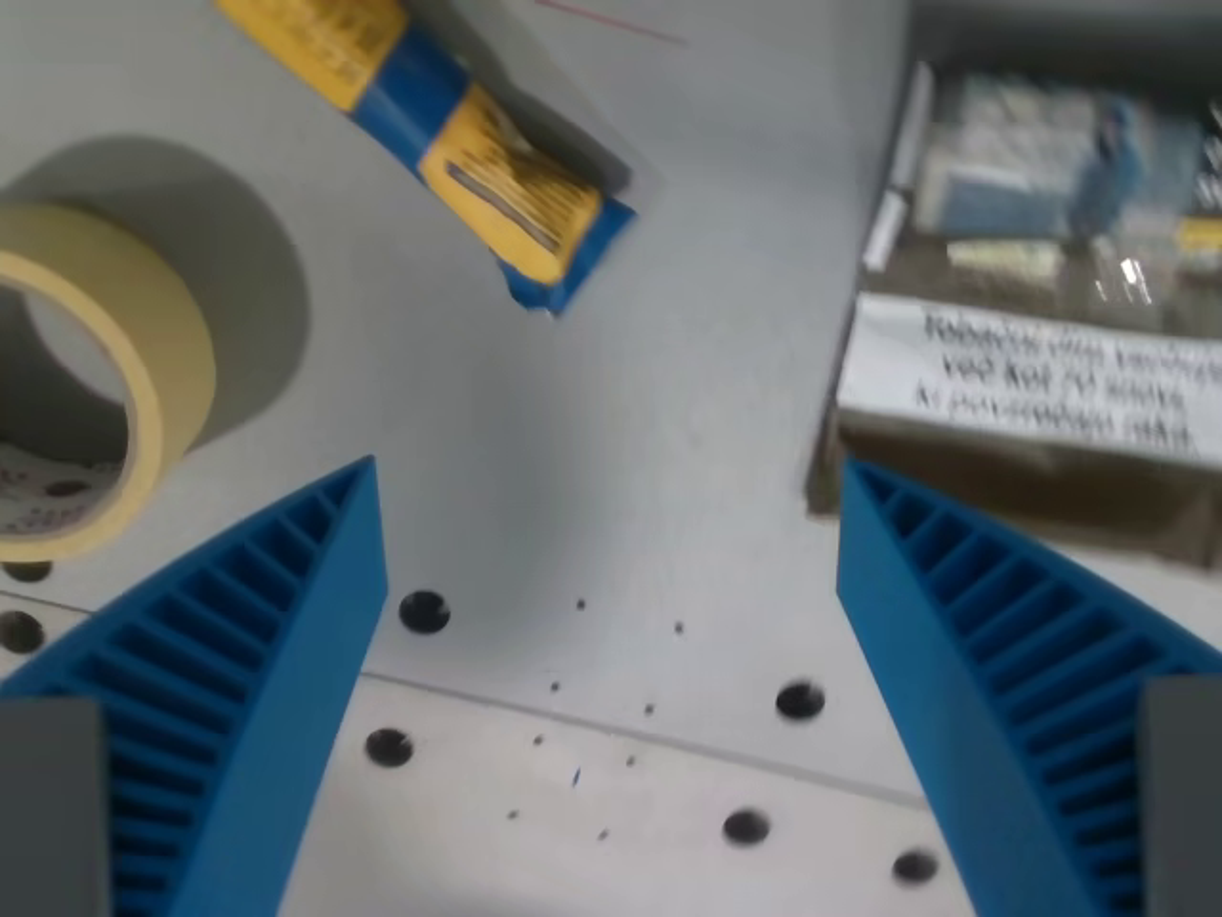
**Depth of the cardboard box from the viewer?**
36.6cm.

